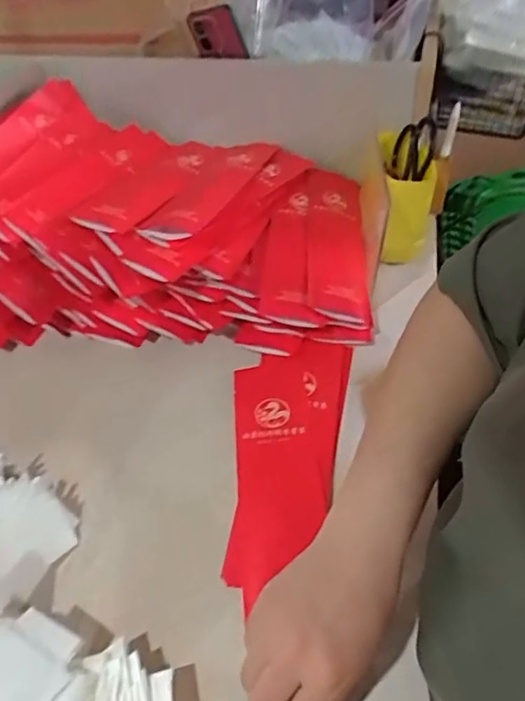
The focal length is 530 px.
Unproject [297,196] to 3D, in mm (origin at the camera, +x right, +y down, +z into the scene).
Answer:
(45, -197, 683)

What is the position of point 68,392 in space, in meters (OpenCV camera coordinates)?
(-0.213, 0.046, 0.587)

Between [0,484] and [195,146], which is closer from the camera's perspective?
[0,484]

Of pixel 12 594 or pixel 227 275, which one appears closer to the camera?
pixel 12 594

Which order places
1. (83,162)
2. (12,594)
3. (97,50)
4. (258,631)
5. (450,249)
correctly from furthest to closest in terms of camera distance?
(450,249) → (97,50) → (83,162) → (12,594) → (258,631)

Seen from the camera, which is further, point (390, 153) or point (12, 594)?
point (390, 153)

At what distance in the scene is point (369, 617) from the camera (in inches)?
12.60

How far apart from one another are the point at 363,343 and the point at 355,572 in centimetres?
30.0

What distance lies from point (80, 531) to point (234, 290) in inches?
11.33

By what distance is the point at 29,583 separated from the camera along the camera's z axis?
436 mm

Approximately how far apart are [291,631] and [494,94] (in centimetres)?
74.0

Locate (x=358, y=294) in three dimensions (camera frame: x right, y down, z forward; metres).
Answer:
(0.108, -0.063, 0.599)

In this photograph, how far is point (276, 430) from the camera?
51.4 centimetres

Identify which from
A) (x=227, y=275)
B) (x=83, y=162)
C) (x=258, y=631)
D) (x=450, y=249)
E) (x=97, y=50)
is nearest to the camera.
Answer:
(x=258, y=631)

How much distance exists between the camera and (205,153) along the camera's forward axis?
742 mm

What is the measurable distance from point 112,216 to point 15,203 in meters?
0.100

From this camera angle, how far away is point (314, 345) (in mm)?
589

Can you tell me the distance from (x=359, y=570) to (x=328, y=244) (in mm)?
411

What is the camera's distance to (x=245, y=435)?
511 mm

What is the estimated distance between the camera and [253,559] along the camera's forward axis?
425 millimetres

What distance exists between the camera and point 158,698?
13.96 inches

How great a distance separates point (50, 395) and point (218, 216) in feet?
0.882

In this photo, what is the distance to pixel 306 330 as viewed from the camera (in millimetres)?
586
